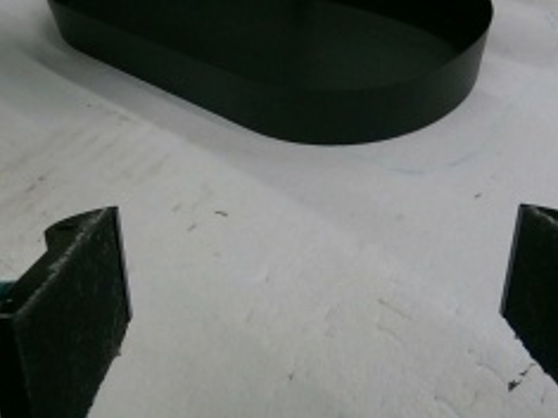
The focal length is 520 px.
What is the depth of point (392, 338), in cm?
17.2
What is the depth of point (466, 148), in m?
0.23
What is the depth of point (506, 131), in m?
0.24
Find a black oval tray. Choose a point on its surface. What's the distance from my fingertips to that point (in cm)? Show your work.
Where the fingertips would meet: pixel (315, 295), depth ≈ 11.2 cm
Black oval tray: pixel (321, 60), depth ≈ 28.7 cm
Forward = object depth - fingertip depth = 28.7 - 11.2 = 17.5 cm
Right of the fingertips ≈ 1.7 cm
Down from the fingertips ≈ -12.1 cm
Total distance = √(forward² + right² + down²) = √(17.5² + 1.7² + (-12.1)²) = 21.3 cm
